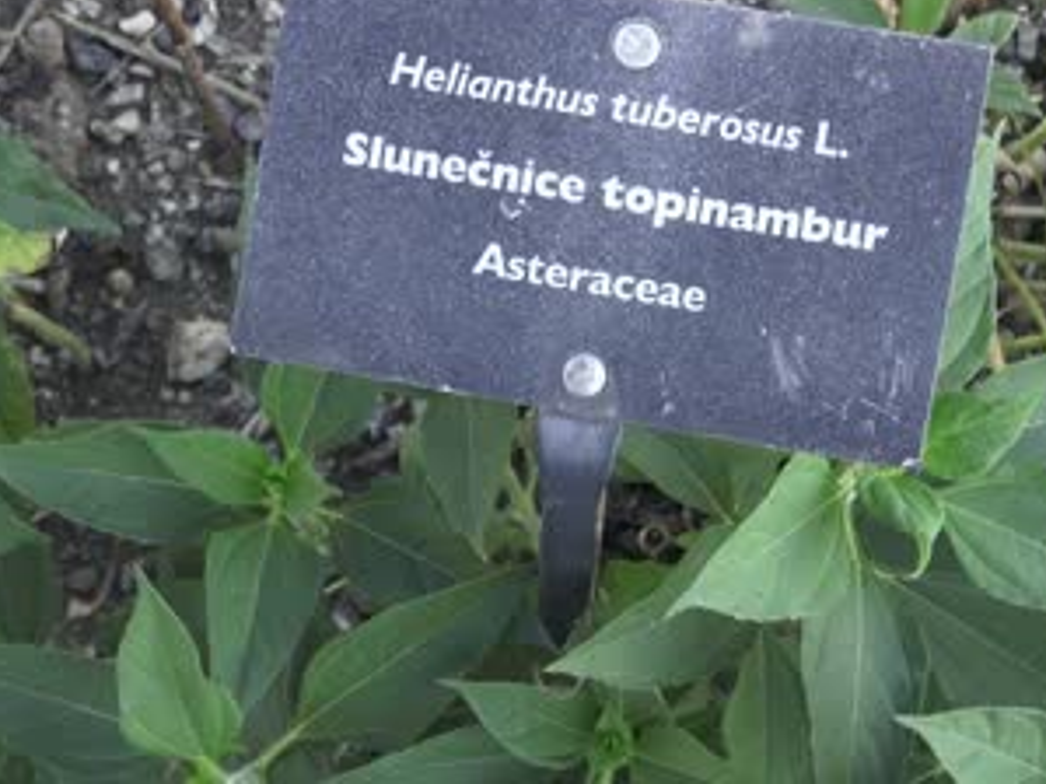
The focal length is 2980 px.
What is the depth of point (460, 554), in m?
0.579
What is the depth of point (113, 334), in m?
0.728
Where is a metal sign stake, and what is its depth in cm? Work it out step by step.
Pixel: (575, 491)
Edges: (557, 642), (585, 355)
Size in the image = sqrt((585 - 557)^2 + (642 - 355)^2) = 288 px
Real size ≈ 5.1 cm
Depth = focal length * real size / size in the image = 2980 * 5.1 / 288 = 52.8 cm
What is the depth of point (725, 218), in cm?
49.9
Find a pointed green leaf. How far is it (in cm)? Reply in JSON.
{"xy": [103, 484], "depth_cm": 54.8}
